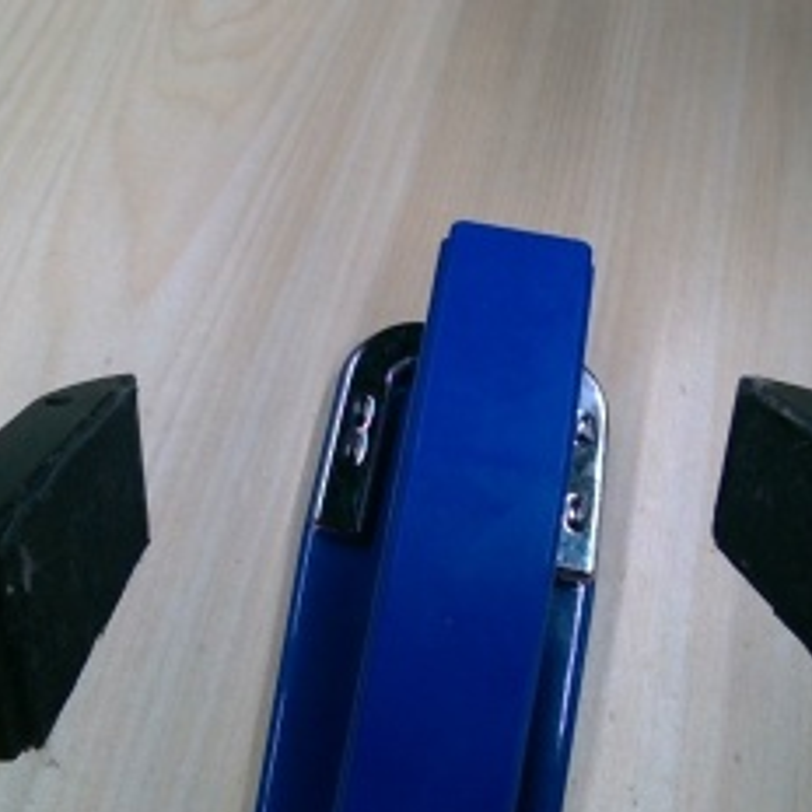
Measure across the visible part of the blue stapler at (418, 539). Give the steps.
Physical span ~ 5.3 cm
Opposite edges: (311, 522), (594, 569)
Span in the image = sqrt((594 - 311)**2 + (569 - 522)**2) = 287 px
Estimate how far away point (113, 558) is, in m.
0.093
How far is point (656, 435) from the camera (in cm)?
16.7
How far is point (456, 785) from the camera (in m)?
0.099
